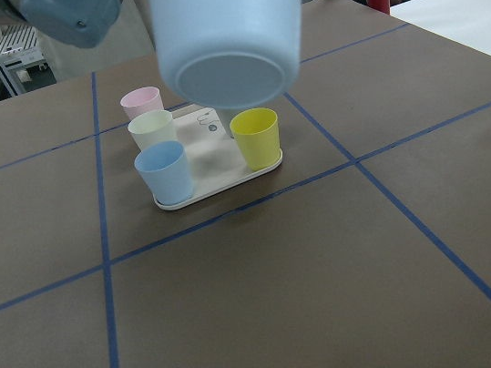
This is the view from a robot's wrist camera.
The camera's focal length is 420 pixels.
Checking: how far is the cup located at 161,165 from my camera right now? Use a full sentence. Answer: The distance from the camera to the cup located at 161,165 comes out to 671 mm.
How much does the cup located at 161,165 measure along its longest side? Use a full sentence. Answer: The span of the cup located at 161,165 along its longest direction is 98 mm.
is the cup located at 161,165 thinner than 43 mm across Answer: No.
